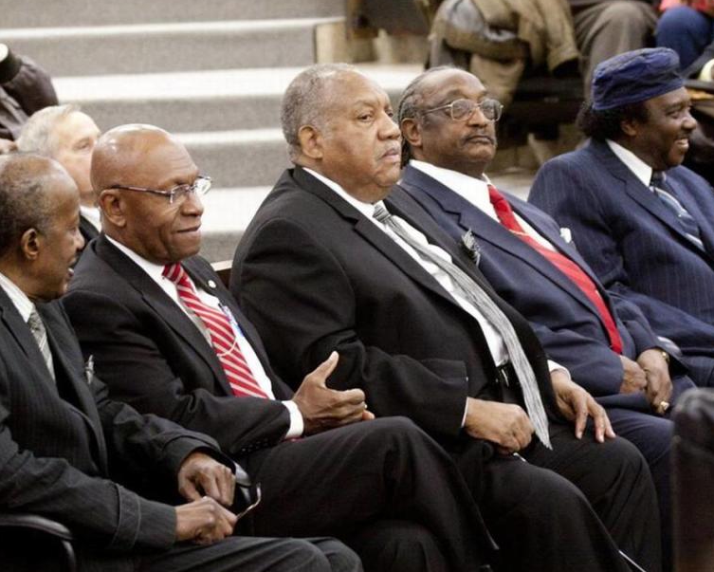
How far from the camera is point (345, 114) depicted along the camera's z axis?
6854 mm

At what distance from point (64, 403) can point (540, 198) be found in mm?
3041

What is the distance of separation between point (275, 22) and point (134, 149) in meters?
7.63

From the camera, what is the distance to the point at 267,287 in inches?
257

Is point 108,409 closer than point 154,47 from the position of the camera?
Yes

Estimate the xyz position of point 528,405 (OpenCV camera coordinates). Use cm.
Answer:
(35, 25, 677)

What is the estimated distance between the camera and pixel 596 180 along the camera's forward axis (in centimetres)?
810

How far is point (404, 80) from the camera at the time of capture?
12.6m

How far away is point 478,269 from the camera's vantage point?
727 cm

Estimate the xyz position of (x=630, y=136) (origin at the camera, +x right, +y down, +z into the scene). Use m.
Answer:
(0.68, -0.37, 8.20)

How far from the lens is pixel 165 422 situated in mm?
5738

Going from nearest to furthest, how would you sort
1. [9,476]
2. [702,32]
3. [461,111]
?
[9,476] → [461,111] → [702,32]

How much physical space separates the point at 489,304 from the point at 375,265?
1.22ft

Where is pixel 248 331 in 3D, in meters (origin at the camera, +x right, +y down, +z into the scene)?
(-0.21, 0.09, 6.37)

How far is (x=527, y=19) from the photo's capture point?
38.1 feet

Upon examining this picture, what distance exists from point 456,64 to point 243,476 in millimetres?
6280

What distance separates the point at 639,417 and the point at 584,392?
0.27 meters

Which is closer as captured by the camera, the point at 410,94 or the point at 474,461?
the point at 474,461

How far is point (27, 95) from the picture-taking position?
10815mm

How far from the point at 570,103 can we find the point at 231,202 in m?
1.38

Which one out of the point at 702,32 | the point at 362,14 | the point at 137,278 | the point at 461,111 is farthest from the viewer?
the point at 362,14

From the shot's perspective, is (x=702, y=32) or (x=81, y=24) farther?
(x=81, y=24)

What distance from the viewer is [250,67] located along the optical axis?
1358 cm
